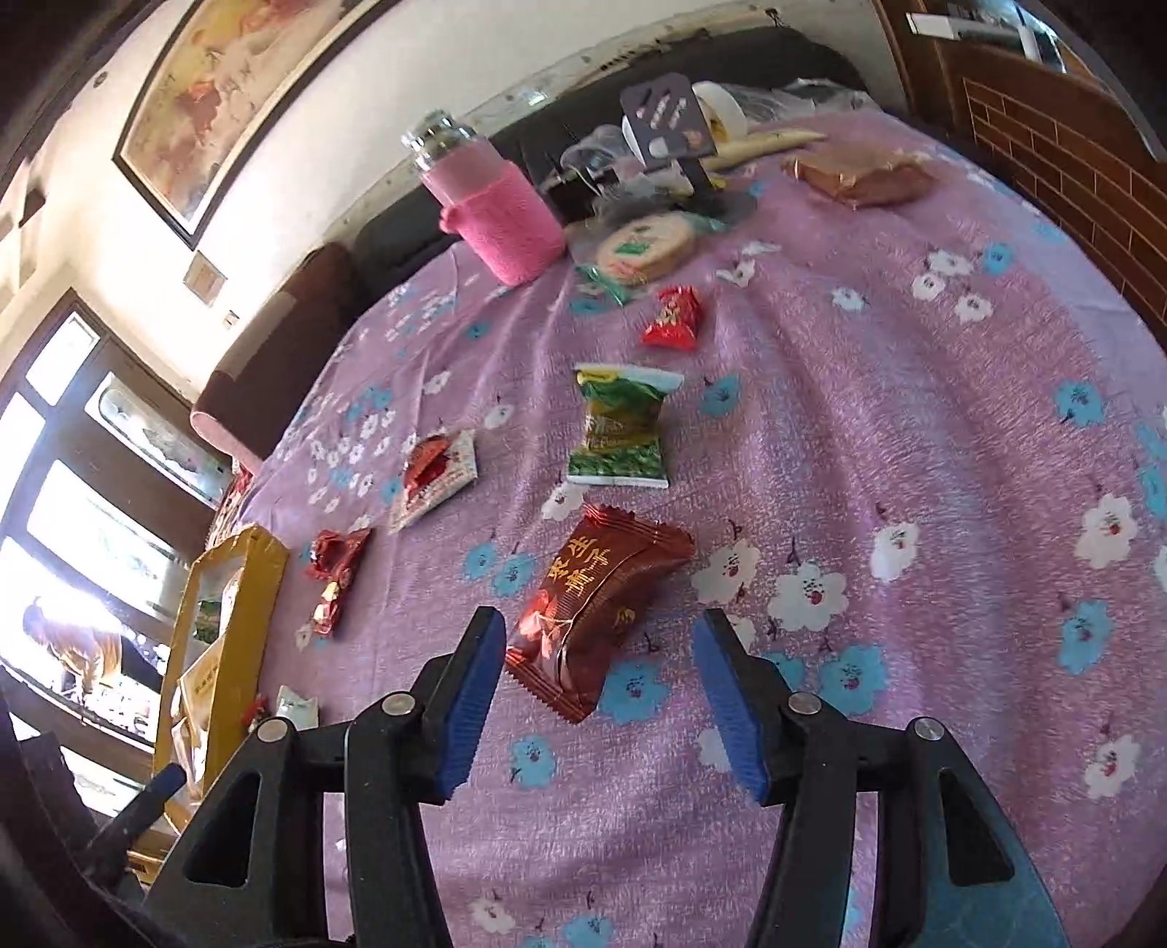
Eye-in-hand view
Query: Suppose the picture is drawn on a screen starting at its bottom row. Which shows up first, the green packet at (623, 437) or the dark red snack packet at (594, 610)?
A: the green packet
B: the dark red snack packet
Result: B
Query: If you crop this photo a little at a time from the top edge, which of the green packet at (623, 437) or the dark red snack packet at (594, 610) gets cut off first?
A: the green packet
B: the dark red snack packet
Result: A
